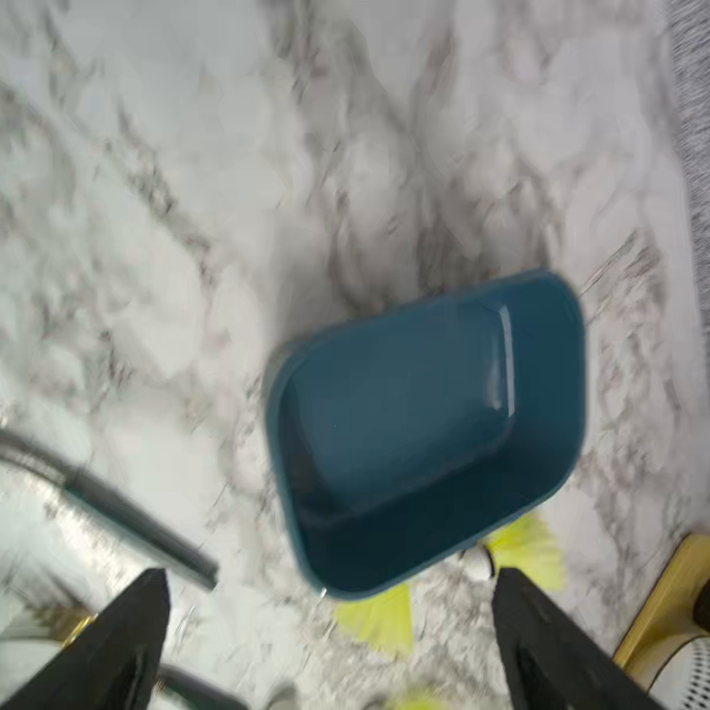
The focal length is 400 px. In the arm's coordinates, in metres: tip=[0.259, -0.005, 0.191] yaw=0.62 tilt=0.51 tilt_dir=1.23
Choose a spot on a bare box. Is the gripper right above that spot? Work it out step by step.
Bare box: pixel (549, 392)
Spot straight below the gripper: (206, 395)
Offset right in the picture ~ 0.262 m
Offset up in the picture ~ -0.016 m
Picture right, in the arm's axes = (cos(yaw), sin(yaw)) = (cos(0.62), sin(0.62)) = (0.814, 0.581)
Picture up, in the arm's axes = (-sin(yaw), cos(yaw)) = (-0.581, 0.814)
Move = offset right * picture right + offset up * picture up = 0.262 * (0.814, 0.581) + (-0.016) * (-0.581, 0.814) = (0.223, 0.139) m
Goal = tip + move = (0.259, -0.005) + (0.223, 0.139) = (0.482, 0.134) m
Distance to move = sqrt(0.223**2 + 0.139**2) = 0.263 m
Lined up (within 0.02 m)? 0.263 >= 0.02, so no
